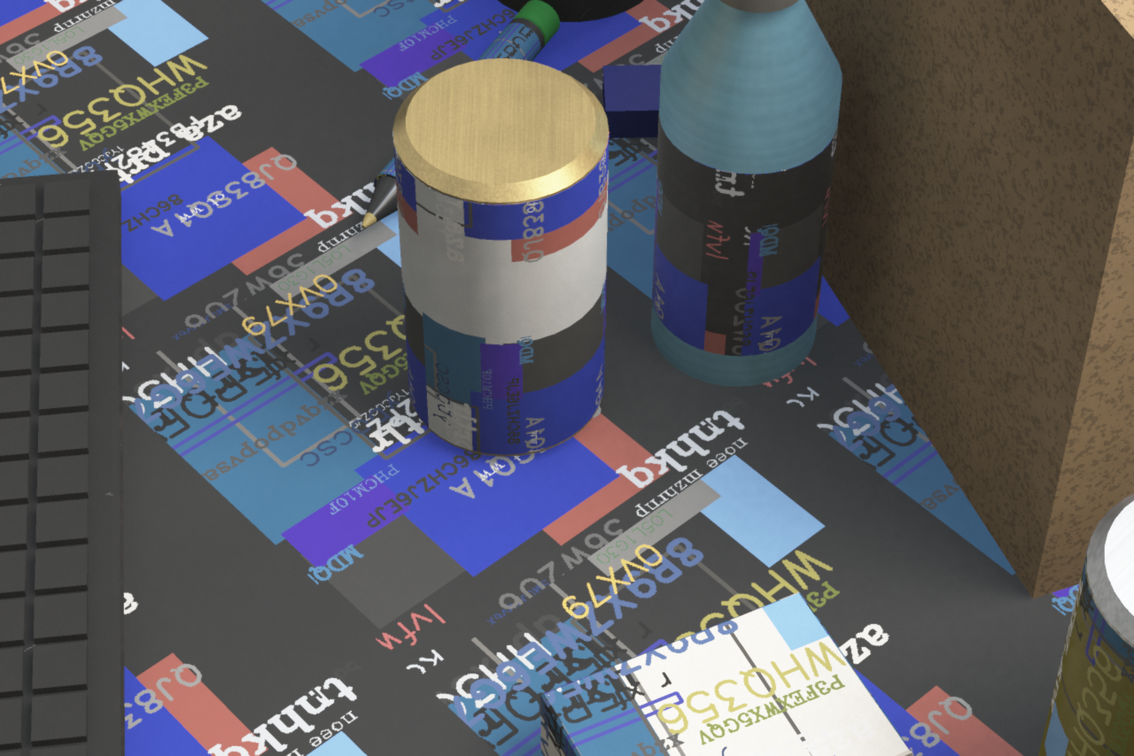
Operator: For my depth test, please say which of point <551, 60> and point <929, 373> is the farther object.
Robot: Point <551, 60>.
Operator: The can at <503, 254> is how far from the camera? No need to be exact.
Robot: 772 mm.
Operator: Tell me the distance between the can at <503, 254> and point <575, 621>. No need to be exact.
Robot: 119 mm.
